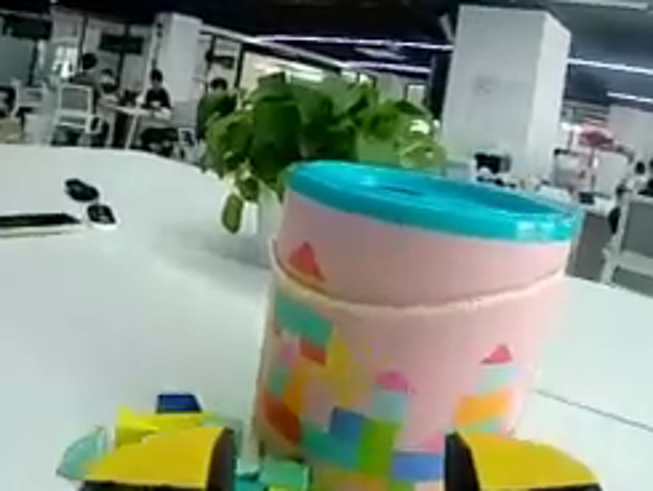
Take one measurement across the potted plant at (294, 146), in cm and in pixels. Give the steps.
Actual size ~ 28.8 cm
Opposite edges: (225, 177), (403, 98)
Size in the image = sqrt((403 - 225)**2 + (177 - 98)**2) = 195 px
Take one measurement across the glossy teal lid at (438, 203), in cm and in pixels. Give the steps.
Actual size ~ 17.8 cm
Opposite edges: (288, 178), (578, 227)
Size in the image = sqrt((578 - 288)**2 + (227 - 178)**2) = 294 px
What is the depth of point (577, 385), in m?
0.541
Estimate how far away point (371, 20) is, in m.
5.487
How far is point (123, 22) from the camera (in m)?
5.955
